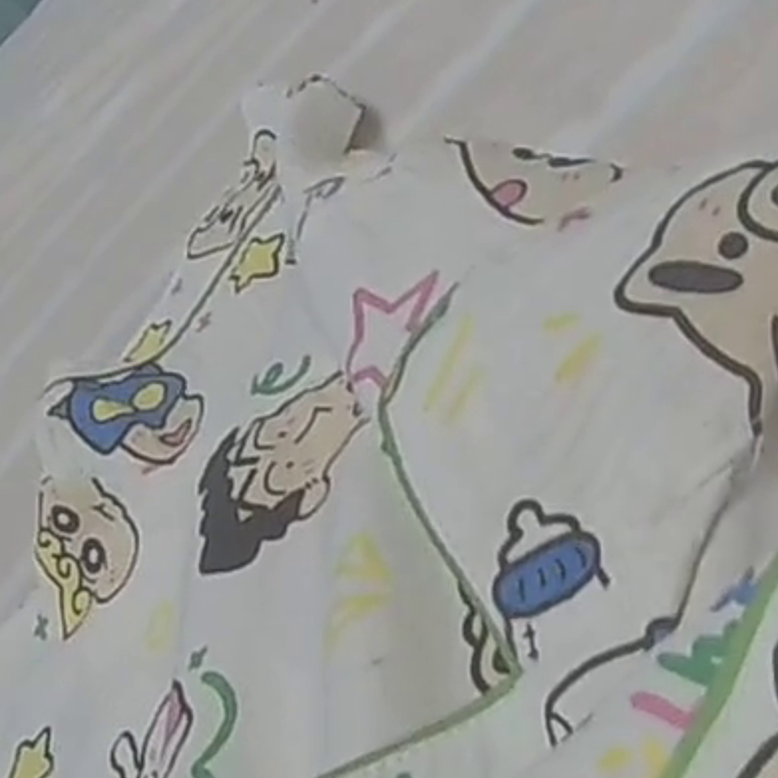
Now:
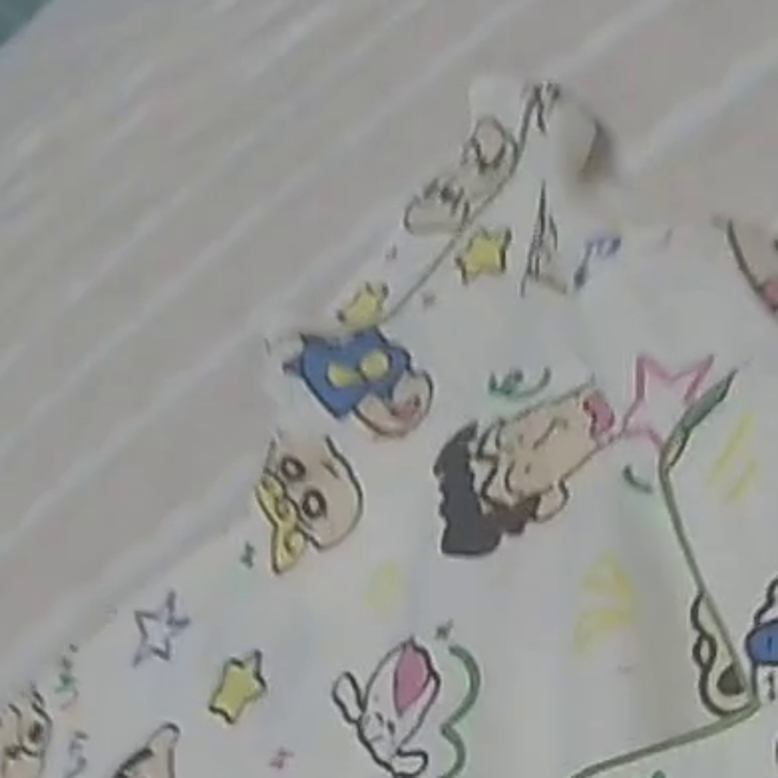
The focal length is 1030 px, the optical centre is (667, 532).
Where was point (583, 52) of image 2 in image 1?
[358, 47]
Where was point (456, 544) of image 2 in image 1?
[214, 560]
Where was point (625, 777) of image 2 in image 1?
out of view
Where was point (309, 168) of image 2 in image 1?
[114, 231]
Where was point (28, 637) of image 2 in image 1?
out of view
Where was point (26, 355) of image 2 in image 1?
out of view
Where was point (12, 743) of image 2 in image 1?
out of view
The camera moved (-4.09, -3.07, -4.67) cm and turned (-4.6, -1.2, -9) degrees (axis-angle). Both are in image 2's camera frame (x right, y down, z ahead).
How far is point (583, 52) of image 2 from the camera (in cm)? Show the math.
Match in image 1: (358, 47)
Lens distortion: too large to triangulate
Estimated depth: about 37.7 cm
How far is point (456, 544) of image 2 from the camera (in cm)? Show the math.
Match in image 1: (214, 560)
Lens distortion: too large to triangulate
Estimated depth: about 27.3 cm
